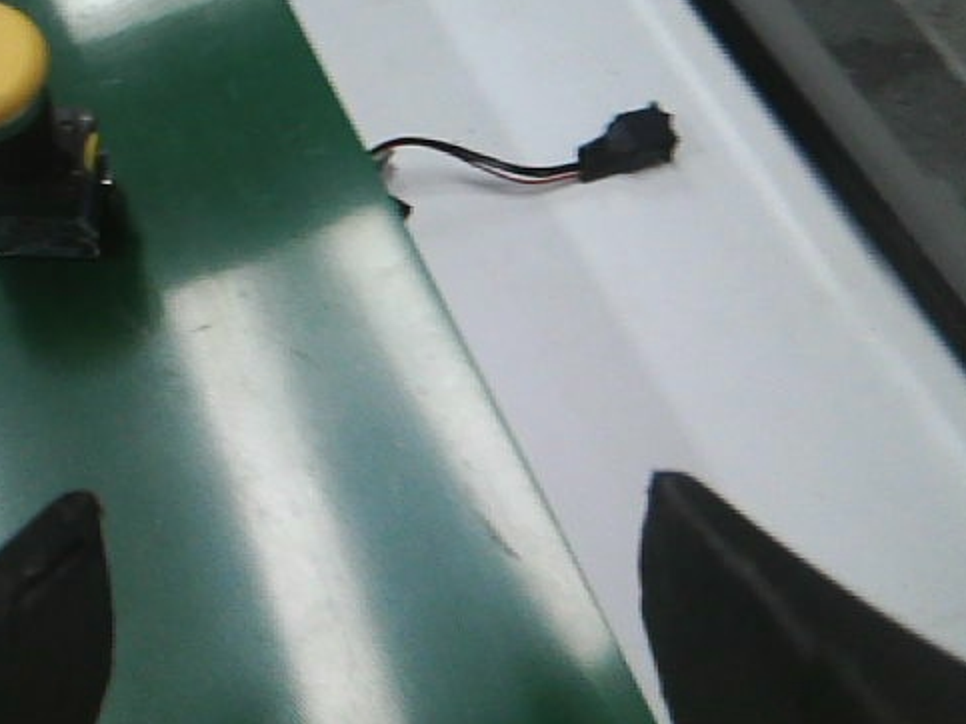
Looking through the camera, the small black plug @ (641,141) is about 38.3 cm away.
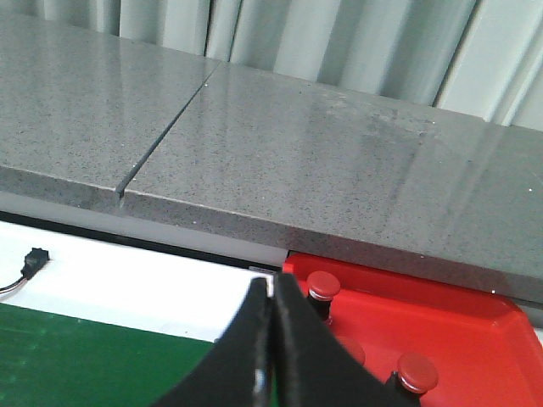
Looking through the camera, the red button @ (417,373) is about 39.3 cm away.
